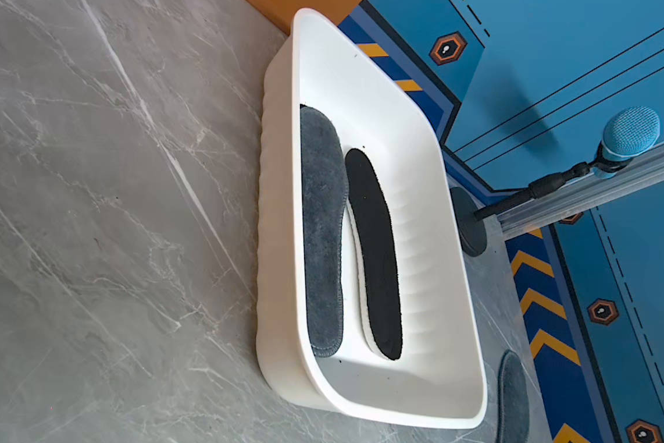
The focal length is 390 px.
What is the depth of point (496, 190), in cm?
77.9
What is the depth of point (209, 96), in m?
0.347
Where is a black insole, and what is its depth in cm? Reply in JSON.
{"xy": [365, 192], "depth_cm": 44.7}
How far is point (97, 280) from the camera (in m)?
0.236
